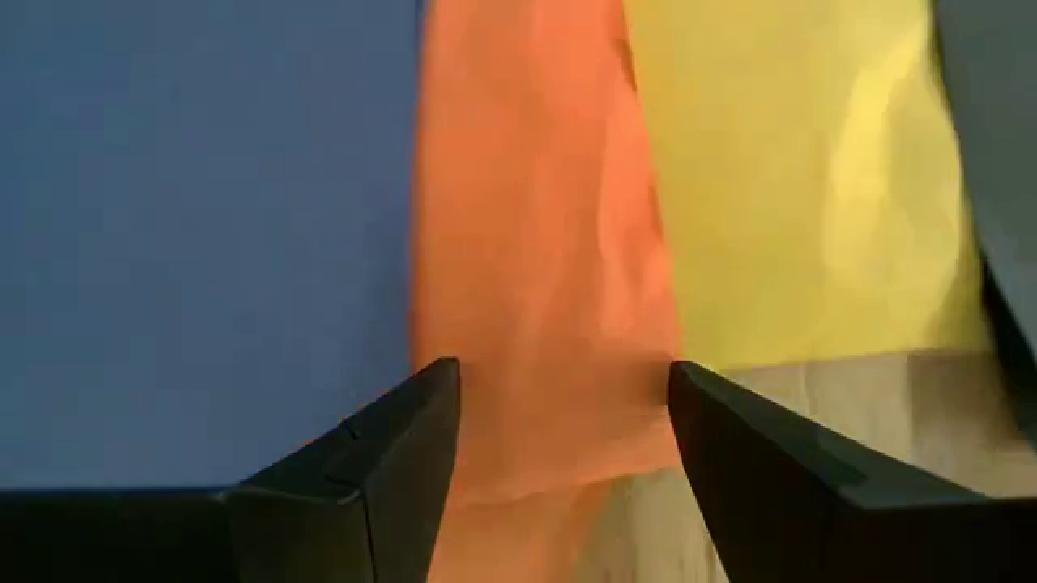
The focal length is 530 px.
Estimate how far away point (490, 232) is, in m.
0.109
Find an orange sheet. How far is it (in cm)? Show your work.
Location: (545, 292)
Edge pixels: (415, 253), (666, 253)
Span in the image = 666 - 415 = 251 px
True span ~ 5.2 cm
Distance = focal length * true span / span in the image = 530 * 5.2 / 251 = 11.0 cm
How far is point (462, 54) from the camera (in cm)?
10.9
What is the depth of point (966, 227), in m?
0.101
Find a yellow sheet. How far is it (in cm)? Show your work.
Location: (815, 217)
Edge pixels: (660, 197), (955, 148)
Span in the image = sqrt((955 - 660)**2 + (197 - 148)**2) = 299 px
True span ~ 5.7 cm
Distance = focal length * true span / span in the image = 530 * 5.7 / 299 = 10.1 cm
